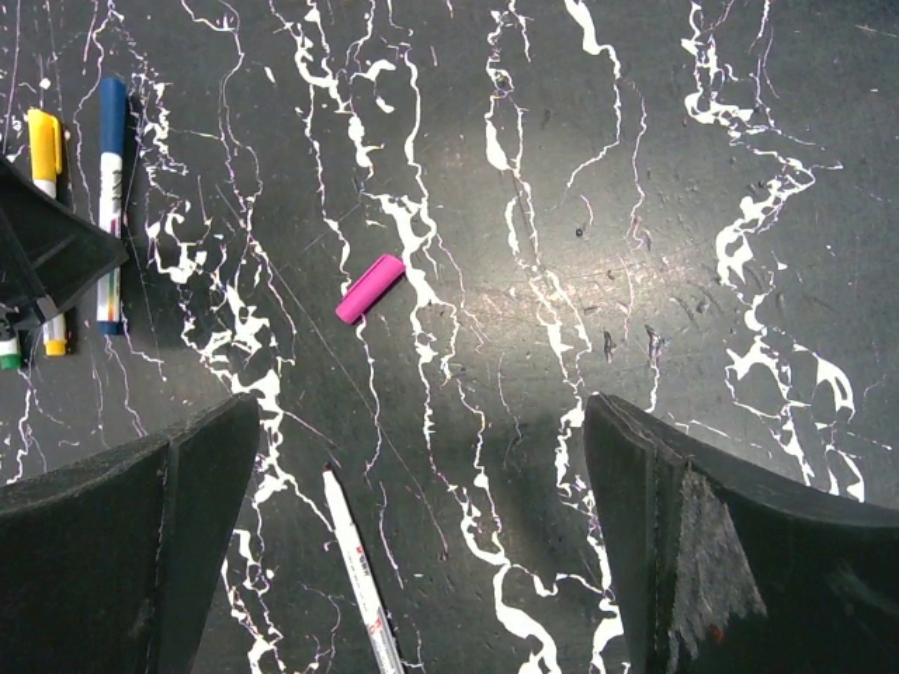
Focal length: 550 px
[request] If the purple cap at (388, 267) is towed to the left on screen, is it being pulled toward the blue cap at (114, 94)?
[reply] yes
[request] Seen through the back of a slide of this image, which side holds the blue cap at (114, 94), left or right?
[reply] right
